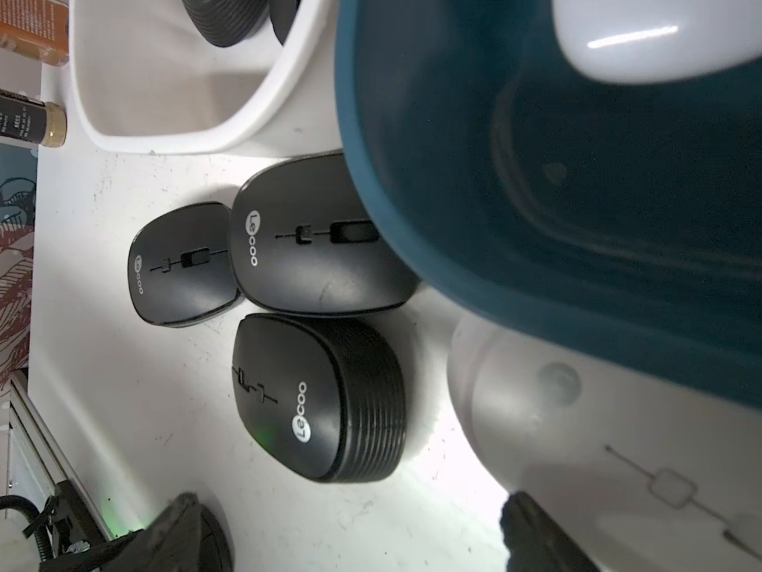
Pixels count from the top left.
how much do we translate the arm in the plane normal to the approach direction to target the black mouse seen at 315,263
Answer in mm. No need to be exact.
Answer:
14 mm left, then 32 mm up
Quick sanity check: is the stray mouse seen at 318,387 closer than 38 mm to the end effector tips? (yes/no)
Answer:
No
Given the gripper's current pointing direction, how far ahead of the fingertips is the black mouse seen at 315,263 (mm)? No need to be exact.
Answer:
69 mm
